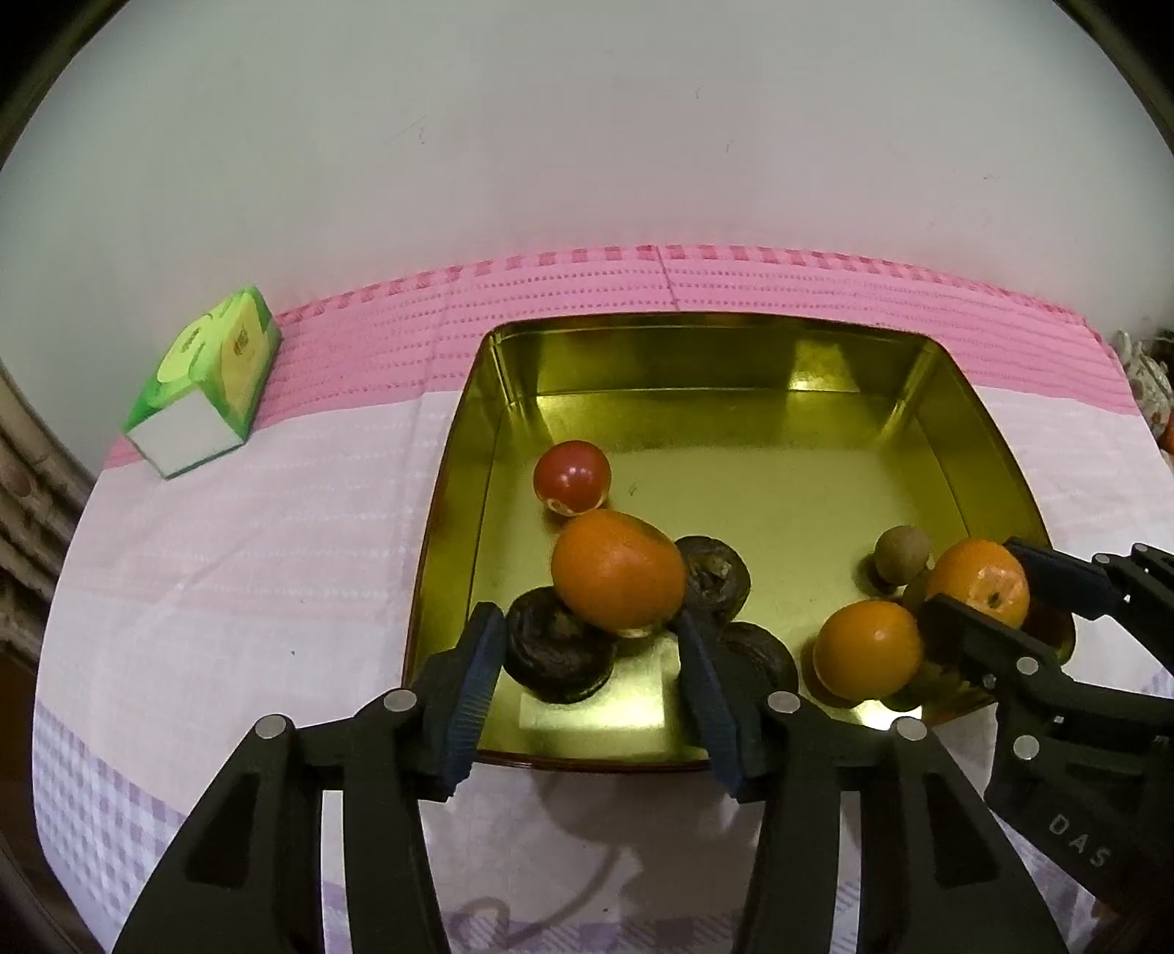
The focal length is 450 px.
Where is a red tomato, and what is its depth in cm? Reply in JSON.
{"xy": [573, 475], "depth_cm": 17.5}
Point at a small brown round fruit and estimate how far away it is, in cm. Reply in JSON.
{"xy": [901, 556], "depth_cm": 14.7}
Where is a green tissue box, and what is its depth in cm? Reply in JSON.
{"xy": [210, 379], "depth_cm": 20.7}
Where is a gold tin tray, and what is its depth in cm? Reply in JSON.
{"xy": [734, 353], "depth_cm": 20.7}
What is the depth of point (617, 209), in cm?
30.1
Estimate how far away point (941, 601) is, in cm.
10.6
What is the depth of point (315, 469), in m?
0.223
